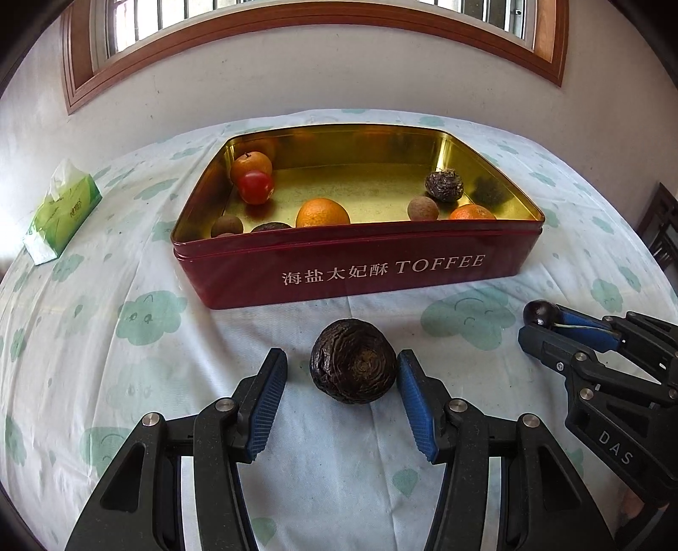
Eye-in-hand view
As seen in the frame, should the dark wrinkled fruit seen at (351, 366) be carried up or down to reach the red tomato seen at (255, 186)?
up
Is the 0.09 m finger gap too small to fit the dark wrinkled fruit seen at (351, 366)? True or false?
false
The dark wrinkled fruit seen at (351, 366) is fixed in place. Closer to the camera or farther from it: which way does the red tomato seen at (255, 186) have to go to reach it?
closer
